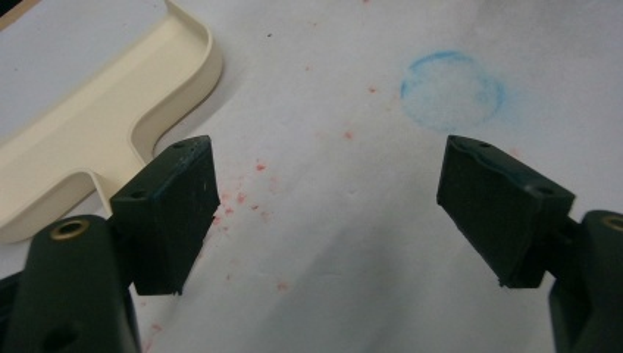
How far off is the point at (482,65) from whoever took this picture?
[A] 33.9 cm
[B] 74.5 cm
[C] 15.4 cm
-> C
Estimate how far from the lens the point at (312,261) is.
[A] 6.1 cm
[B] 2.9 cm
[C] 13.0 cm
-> C
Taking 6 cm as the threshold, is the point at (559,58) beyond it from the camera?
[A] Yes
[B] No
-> A
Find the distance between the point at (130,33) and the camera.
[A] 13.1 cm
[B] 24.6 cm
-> B
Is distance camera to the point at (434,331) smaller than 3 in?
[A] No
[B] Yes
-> A
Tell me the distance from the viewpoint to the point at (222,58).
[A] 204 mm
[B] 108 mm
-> A
